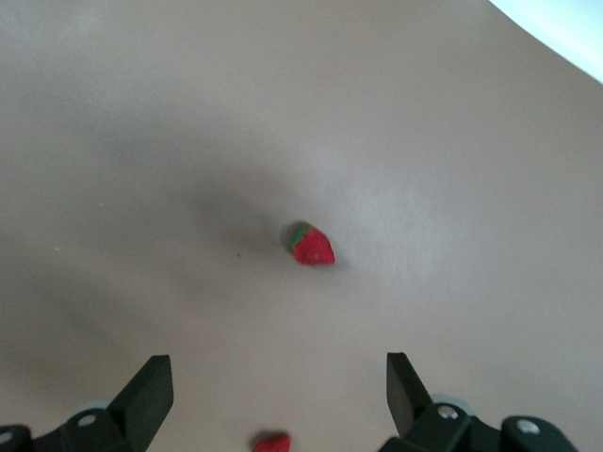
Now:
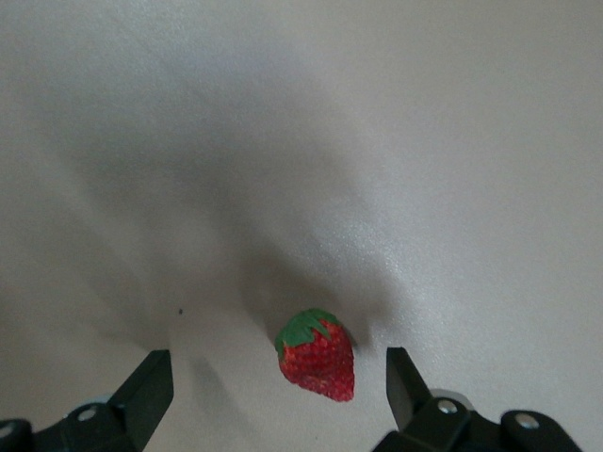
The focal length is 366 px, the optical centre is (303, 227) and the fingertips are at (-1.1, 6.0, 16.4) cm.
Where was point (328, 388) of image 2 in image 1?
[319, 259]
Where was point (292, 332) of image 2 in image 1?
[294, 238]
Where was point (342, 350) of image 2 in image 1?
[321, 239]
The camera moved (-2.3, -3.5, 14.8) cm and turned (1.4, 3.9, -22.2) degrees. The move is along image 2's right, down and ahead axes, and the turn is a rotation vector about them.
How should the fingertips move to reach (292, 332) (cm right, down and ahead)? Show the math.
Same point in image 1: (294, 238)
Lens distortion: small
Corrected for the turn = (294, 238) rotated by (-1.4, -3.9, 22.2) degrees = (264, 238)
Shift in y = 238 - 332 = -94 px
Pixels from centre = 238 - 227 = 11 px
Depth = (focal length * move down - pixels from centre * move ahead) / shift = (366 * (-3.5) - 11 * 14.8) / (-94) = (-1281 - 162.8) / (-94) = -1443.8 / (-94) = 15.4 cm
Right of the camera = (x - centre x) * depth / focal length = (292 - 303) * 15.4 / 366 = -0.5 cm
Down from the camera = (y - centre y) * depth / focal length = (332 - 227) * 15.4 / 366 = 4.4 cm
Offset = (right, down, depth) - fingertips = (-0.5, 4.4, 15.4) - (-1.1, 6.0, 16.4) = (0.6, -1.6, -1.0) cm
If I closed now, would that point be between the fingertips? maybe
